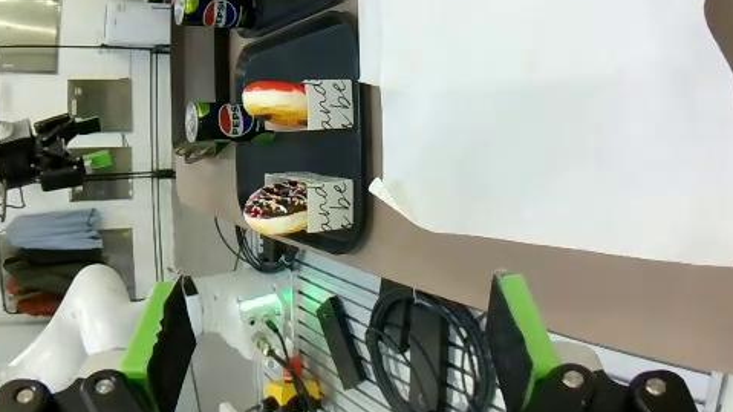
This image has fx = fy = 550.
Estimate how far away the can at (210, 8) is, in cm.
78.2
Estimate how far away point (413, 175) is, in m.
0.46
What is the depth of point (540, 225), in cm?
35.0
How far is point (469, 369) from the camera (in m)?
0.63
